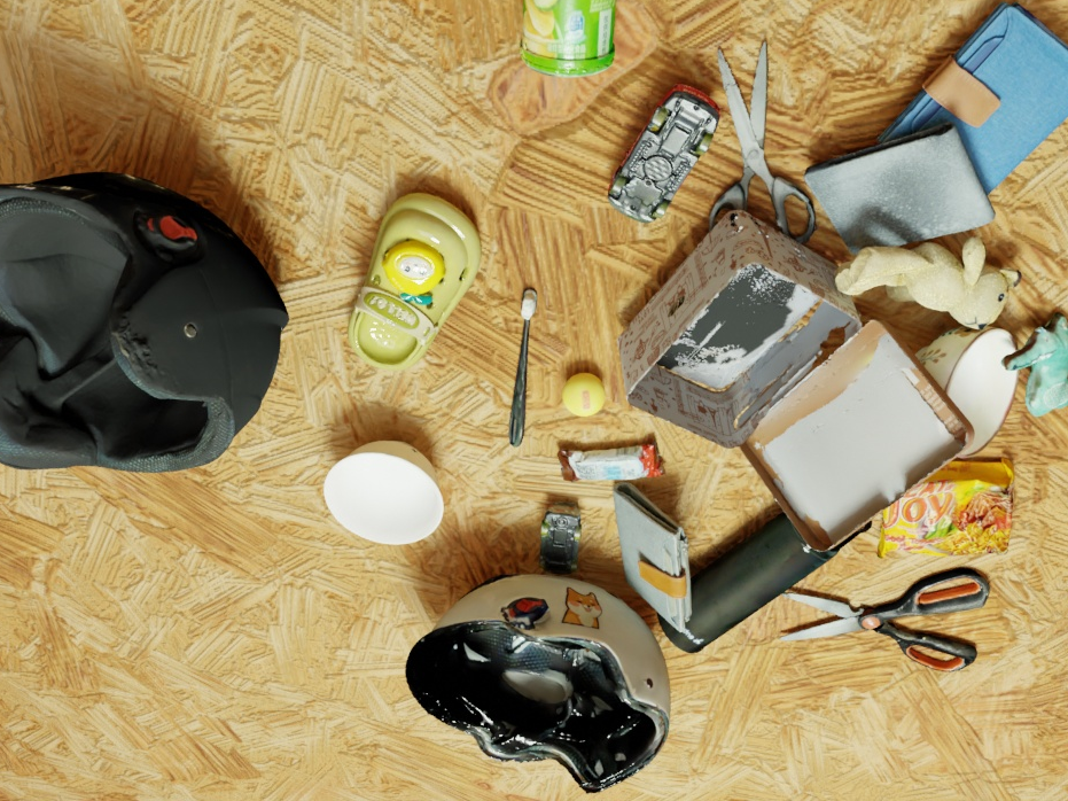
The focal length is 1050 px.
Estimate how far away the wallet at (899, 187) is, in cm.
81.8
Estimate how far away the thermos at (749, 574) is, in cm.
106.5
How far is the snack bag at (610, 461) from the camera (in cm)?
103.1
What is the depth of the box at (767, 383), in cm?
88.7
